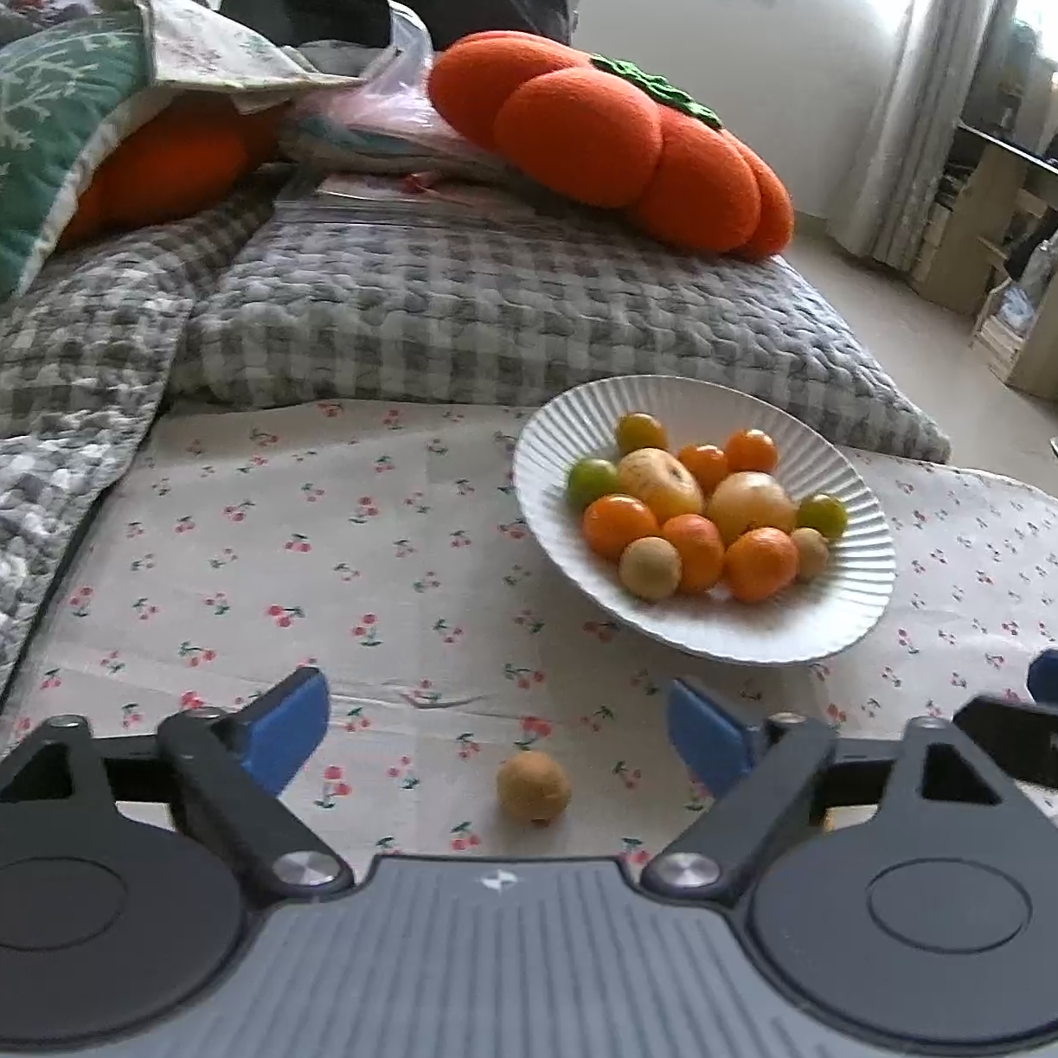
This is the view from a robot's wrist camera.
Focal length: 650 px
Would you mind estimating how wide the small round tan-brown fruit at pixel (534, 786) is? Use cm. 2.8 cm
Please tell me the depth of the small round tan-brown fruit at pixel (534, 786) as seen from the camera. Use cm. 23.1 cm
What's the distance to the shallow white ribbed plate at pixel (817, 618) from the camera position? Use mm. 285 mm
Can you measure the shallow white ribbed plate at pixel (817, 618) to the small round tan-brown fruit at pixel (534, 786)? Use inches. 6.4 in
